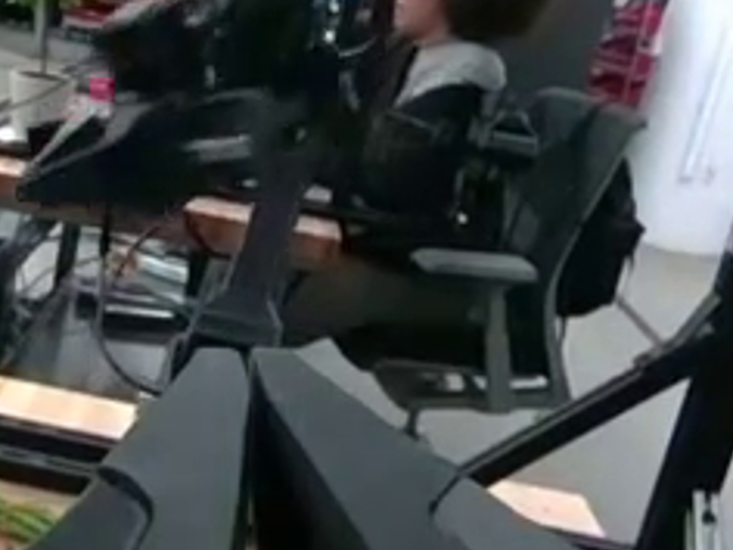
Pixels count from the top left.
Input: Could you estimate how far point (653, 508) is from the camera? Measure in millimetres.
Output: The camera is 852 millimetres from point (653, 508).
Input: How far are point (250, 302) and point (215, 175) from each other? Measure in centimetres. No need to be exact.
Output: Around 21 centimetres, point to point.
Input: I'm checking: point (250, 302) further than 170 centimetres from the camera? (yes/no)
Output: No
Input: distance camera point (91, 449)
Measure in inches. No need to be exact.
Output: 33 inches from the camera.
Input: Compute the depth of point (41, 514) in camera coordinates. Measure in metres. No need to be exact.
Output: 0.74 metres from the camera.
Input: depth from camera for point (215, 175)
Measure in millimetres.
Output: Approximately 575 millimetres.
